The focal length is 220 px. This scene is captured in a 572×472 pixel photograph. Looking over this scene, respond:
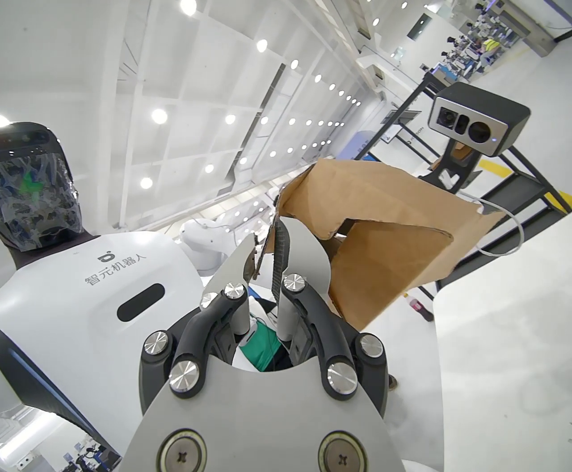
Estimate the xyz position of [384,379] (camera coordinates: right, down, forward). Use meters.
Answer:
(0.036, 0.044, 0.064)

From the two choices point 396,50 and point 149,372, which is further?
point 396,50

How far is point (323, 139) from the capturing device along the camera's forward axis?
6.646 meters

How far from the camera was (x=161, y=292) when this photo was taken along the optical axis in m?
0.315

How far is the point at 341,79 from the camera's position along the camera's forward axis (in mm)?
5475

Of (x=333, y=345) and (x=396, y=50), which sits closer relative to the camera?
(x=333, y=345)

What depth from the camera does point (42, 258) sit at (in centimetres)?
33.8

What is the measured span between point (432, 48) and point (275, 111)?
140.99 inches

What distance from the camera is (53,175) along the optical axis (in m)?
0.365

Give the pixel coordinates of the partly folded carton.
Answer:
(384,232)

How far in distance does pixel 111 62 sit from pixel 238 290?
11.428 ft

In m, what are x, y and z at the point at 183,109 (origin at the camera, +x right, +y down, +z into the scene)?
(-1.368, -2.019, 3.391)

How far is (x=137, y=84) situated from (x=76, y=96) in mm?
696

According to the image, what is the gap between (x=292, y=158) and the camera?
6603mm

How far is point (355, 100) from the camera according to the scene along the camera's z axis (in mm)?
6228

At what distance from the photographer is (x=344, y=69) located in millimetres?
5199

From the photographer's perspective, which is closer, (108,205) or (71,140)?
(71,140)

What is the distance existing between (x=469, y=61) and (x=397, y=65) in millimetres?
1421
